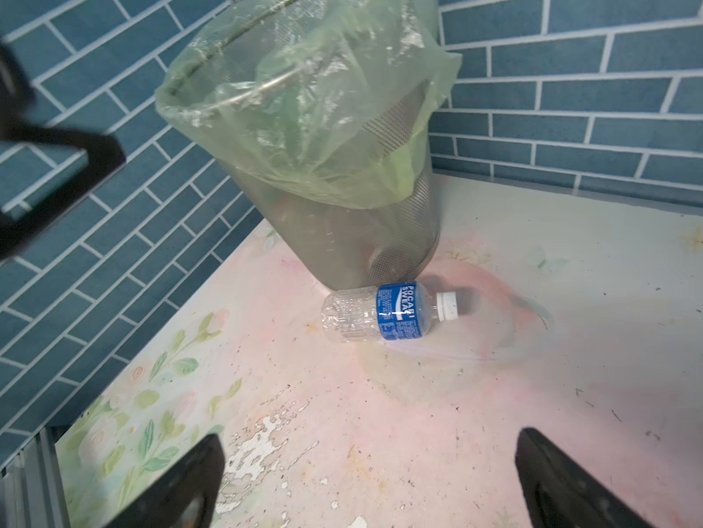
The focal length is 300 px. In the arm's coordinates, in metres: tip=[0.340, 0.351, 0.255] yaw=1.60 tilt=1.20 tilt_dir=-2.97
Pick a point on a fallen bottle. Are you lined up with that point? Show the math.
Fallen bottle: at (386, 313)
Going straight down, the gripper lands at: (453, 511)
Offset right in the picture ≈ -0.033 m
Offset up in the picture ≈ 0.165 m
Picture right, in the arm's axes = (cos(yaw), sin(yaw)) = (cos(1.60), sin(1.60)) = (-0.029, 1.000)
Picture up, in the arm's axes = (-sin(yaw), cos(yaw)) = (-1.000, -0.029)
Move = offset right × picture right + offset up × picture up = -0.033 × (-0.029, 1.000) + 0.165 × (-1.000, -0.029) = (-0.164, -0.038) m
Goal = tip + move = (0.340, 0.351) + (-0.164, -0.038) = (0.176, 0.313) m
Distance to move = √((-0.164)² + (-0.038)²) = 0.168 m
Lined up (within 0.02 m)? 0.168 ≥ 0.02, so no
